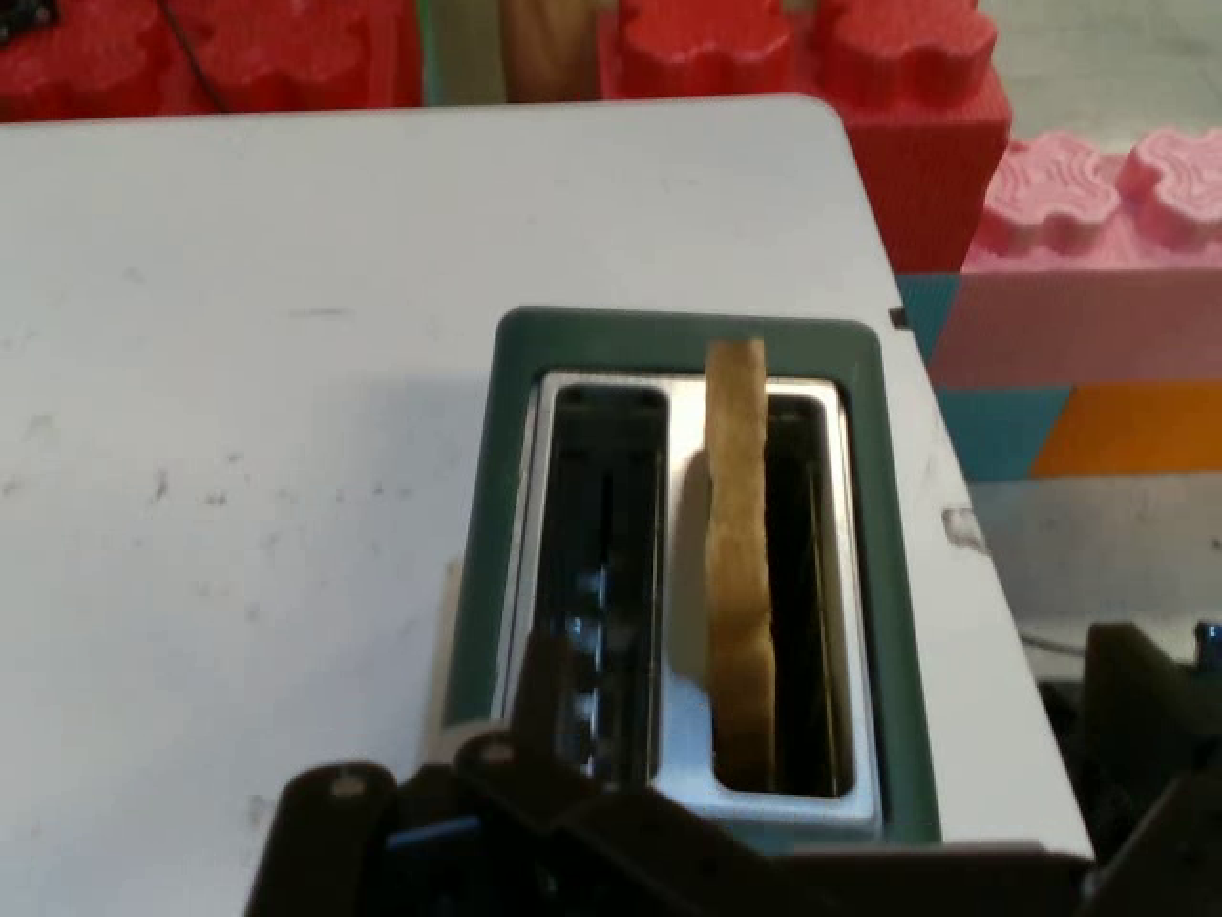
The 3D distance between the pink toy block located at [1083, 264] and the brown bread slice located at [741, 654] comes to 83 cm.
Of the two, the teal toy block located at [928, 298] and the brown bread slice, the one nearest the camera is the brown bread slice.
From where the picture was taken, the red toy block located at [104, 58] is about 80 cm away.
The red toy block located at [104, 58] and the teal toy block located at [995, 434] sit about 87 cm from each other.
